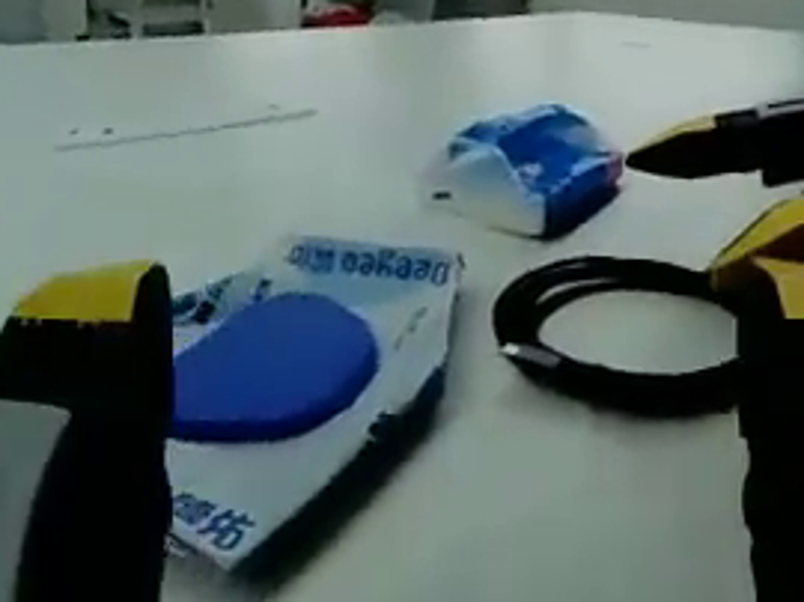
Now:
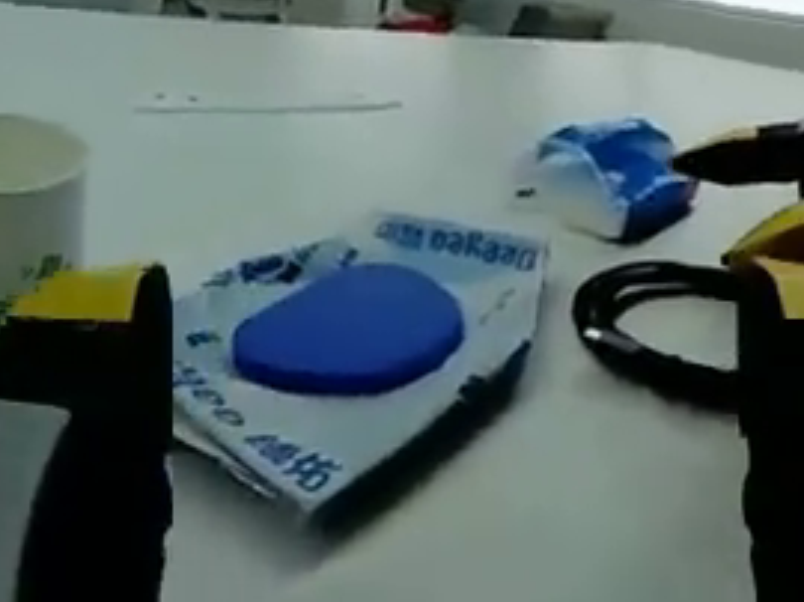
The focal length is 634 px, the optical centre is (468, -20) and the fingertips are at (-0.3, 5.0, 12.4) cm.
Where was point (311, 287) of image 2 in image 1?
[225, 326]
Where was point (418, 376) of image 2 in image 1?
[330, 416]
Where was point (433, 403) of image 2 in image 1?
[344, 446]
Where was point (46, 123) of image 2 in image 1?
out of view
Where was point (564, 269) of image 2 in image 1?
[482, 277]
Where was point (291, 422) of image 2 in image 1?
[205, 478]
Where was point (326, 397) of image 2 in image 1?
[240, 446]
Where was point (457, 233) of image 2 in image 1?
[367, 253]
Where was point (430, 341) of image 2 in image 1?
[342, 374]
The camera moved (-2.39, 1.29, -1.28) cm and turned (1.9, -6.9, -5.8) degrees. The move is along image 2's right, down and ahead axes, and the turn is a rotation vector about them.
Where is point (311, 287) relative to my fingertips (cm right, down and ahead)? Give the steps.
In image 1: (225, 326)
Lens distortion: too large to triangulate
Estimated depth: about 25.4 cm
Right of the camera: about -7.0 cm
Down from the camera: about 13.7 cm
From the fingertips = (right, down, depth) - fingertips = (-7.0, 13.7, 25.4) - (-0.3, 5.0, 12.4) = (-6.7, 8.7, 13.0) cm
Between the fingers? no
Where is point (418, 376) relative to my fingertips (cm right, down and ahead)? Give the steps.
In image 1: (330, 416)
Lens distortion: too large to triangulate
Estimated depth: about 19.6 cm
Right of the camera: about -1.8 cm
Down from the camera: about 14.3 cm
From the fingertips = (right, down, depth) - fingertips = (-1.8, 14.3, 19.6) - (-0.3, 5.0, 12.4) = (-1.5, 9.3, 7.2) cm
Between the fingers? no
